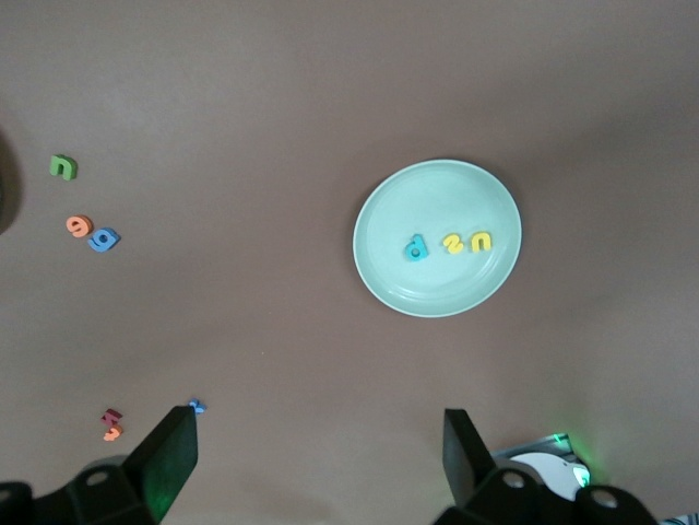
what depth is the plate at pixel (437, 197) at approximately 49.8 centimetres
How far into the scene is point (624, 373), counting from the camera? approximately 60.5 centimetres
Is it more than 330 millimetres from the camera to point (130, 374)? yes
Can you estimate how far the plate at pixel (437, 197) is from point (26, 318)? approximately 57.7 centimetres
